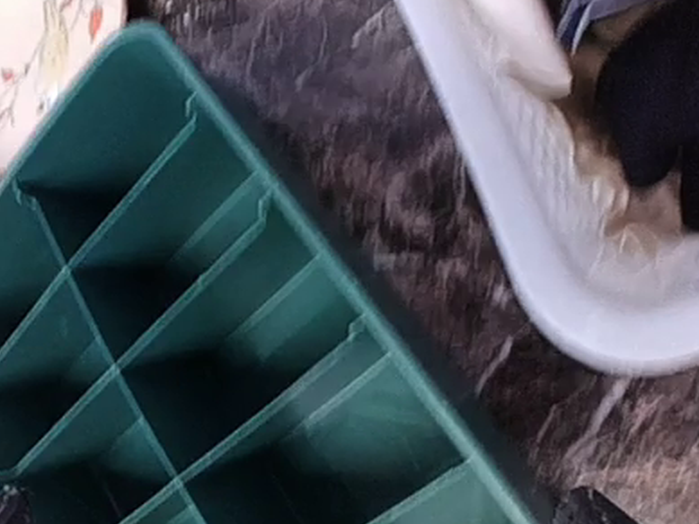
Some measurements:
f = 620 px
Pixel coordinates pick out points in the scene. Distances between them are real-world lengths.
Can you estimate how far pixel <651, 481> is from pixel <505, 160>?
It's about 6.3 in.
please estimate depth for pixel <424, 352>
It's about 9.1 in away.
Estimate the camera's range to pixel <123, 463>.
About 12.9 in from the camera.
